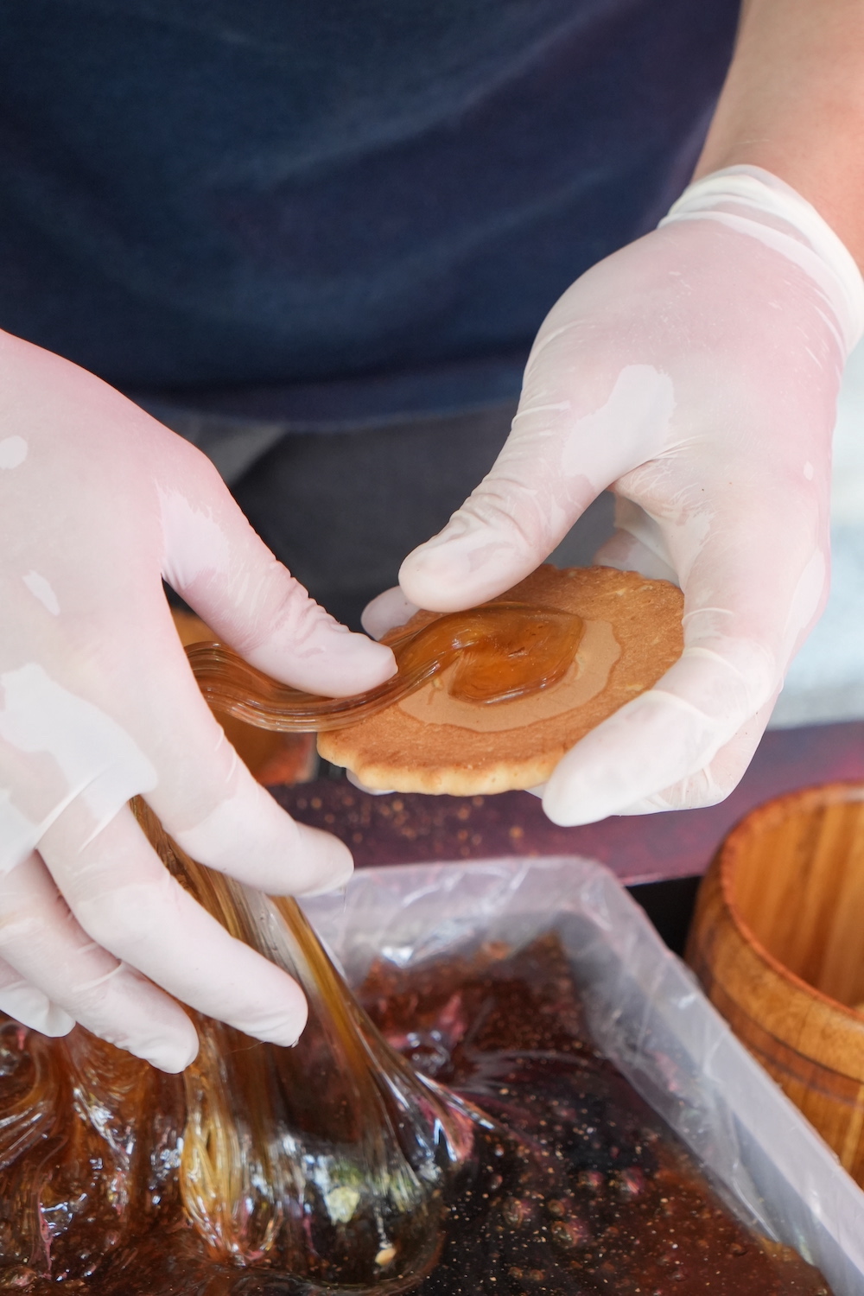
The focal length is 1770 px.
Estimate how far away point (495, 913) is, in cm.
56.2
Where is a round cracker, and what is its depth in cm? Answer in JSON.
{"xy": [540, 739], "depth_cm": 41.5}
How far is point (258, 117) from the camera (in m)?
0.594
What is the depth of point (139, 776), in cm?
41.5
